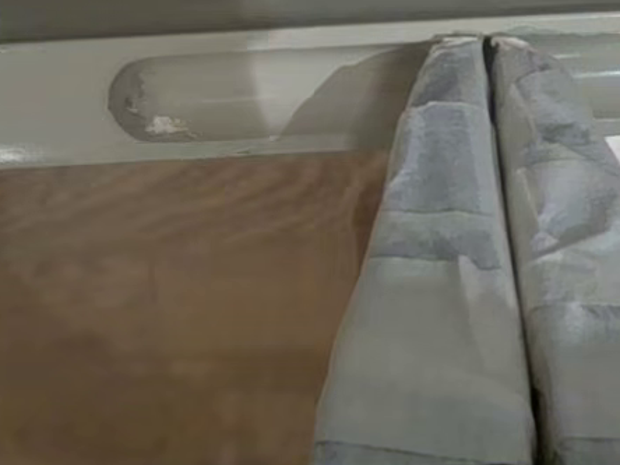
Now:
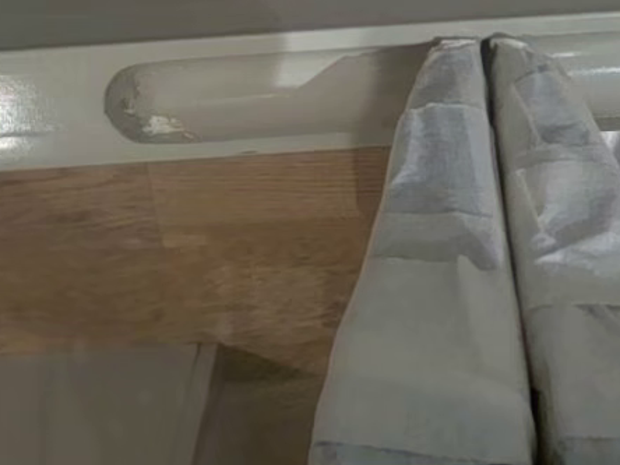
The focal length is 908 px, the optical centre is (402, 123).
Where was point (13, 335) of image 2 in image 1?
[15, 461]
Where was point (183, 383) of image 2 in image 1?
out of view
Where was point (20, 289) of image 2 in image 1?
[24, 414]
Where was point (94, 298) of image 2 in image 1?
[98, 423]
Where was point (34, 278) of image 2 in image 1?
[38, 403]
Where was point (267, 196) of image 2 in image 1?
[272, 322]
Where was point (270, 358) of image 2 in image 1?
out of view
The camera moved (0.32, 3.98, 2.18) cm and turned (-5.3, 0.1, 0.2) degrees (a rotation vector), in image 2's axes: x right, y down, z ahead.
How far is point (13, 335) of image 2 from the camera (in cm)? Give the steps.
Match in image 1: (15, 461)
Lens distortion: small
With the camera's turn undone = (15, 461) rotated by (5.3, -0.1, -0.2) degrees = (26, 370)
Shift in y = 370 − 335 = 35 px
Pixels from centre = 370 − 123 = 247 px
Depth = (focal length × move down − pixels from centre × move ahead) / shift = (908 × 3.98 − 247 × 2.18) / 35 = (3613.84 − 538.46) / 35 = 3075.38 / 35 = 87.9 cm
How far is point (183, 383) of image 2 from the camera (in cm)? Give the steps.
Match in image 1: out of view, so can't triangulate
Estimated depth ≈ 83.0 cm
